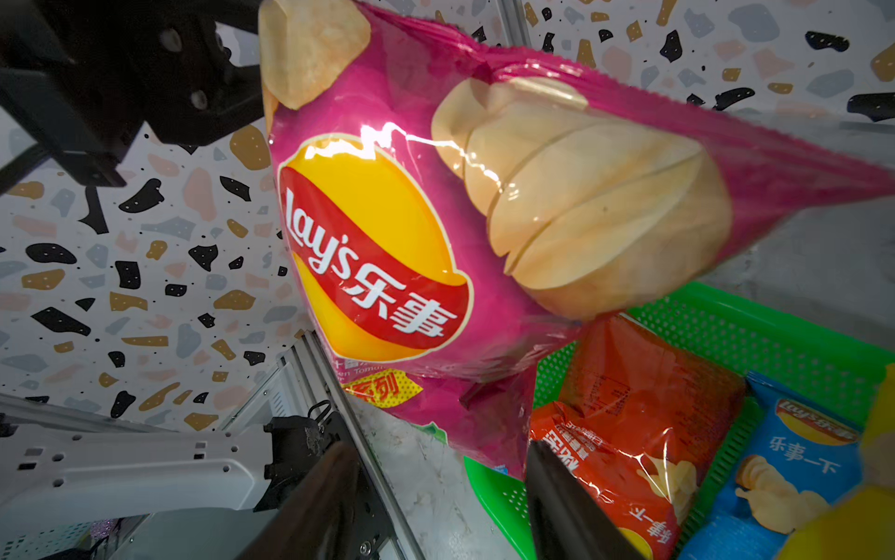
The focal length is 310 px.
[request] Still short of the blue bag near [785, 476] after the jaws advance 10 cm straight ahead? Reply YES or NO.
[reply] NO.
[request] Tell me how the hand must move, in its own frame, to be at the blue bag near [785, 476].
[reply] Right by 9.5 in, down by 5.0 in, forward by 3.1 in.
